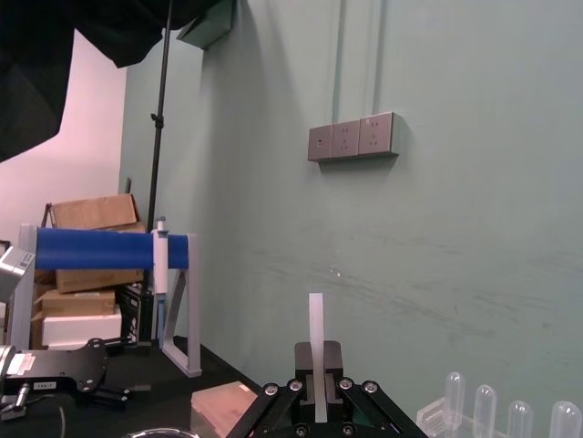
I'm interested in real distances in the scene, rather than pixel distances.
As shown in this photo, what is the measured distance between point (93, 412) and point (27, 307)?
0.189 metres

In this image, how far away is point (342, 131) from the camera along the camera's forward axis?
871 mm

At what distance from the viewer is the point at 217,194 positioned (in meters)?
1.402

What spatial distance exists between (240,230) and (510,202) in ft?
2.810

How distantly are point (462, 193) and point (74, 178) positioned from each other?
94.71 inches

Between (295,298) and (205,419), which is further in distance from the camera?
(295,298)

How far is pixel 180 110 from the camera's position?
1707 millimetres

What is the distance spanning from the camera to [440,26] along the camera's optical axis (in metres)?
0.721

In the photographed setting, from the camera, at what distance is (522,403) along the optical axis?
0.233 metres

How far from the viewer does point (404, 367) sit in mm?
755

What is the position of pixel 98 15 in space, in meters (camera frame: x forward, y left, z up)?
(1.112, 0.614, 0.653)

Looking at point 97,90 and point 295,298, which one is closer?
point 295,298

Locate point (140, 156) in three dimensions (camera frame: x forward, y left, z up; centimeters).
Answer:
(217.0, 93.8, 41.5)

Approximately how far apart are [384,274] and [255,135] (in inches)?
26.49

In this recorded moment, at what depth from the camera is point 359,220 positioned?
86.4cm

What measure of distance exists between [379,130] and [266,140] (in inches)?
18.64

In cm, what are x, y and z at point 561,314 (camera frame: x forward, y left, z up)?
(55.2, -41.4, -13.9)

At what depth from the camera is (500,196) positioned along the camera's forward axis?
0.627 meters

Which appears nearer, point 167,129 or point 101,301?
point 101,301

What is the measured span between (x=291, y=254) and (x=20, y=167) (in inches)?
79.12

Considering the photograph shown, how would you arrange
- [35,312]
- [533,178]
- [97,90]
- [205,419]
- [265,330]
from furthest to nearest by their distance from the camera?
[97,90]
[35,312]
[265,330]
[533,178]
[205,419]

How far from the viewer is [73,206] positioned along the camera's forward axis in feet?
5.444

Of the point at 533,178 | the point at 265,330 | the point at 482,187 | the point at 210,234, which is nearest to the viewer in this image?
the point at 533,178
